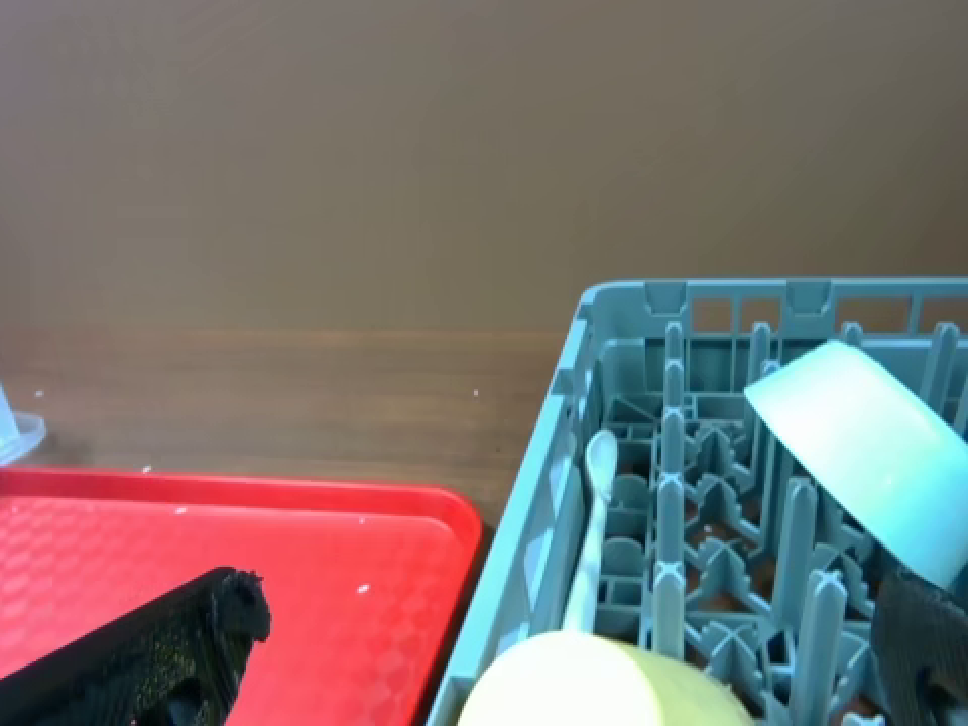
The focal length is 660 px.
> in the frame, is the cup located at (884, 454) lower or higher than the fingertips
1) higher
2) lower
1
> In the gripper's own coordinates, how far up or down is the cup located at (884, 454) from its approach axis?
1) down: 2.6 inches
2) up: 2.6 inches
1
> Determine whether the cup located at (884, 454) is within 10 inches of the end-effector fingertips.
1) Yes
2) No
1
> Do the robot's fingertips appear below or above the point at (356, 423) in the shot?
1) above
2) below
2
